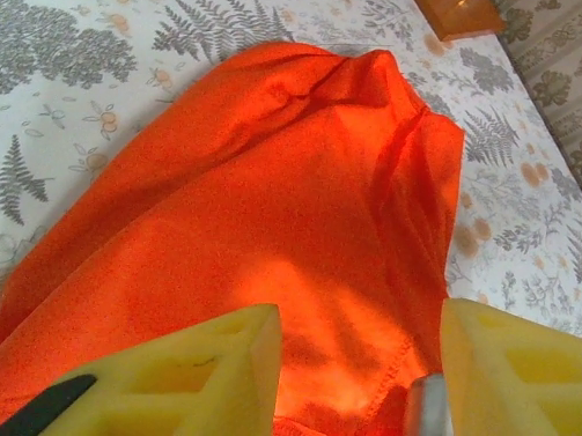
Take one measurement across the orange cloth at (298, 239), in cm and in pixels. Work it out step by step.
Physical span ≈ 33.3 cm
Edges: (45, 238), (447, 240)
Span in the image = √((447 - 45)² + (240 - 238)²) = 402 px
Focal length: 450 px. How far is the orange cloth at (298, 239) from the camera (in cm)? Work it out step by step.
Depth = focal length × physical span / span in the image = 450 × 33.3 / 402 = 37.3 cm
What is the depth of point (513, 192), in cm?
61.4
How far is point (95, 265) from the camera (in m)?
0.24
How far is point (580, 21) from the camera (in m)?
0.77
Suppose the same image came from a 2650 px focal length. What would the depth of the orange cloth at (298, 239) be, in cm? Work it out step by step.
Depth = focal length × physical span / span in the image = 2650 × 33.3 / 402 = 219.5 cm
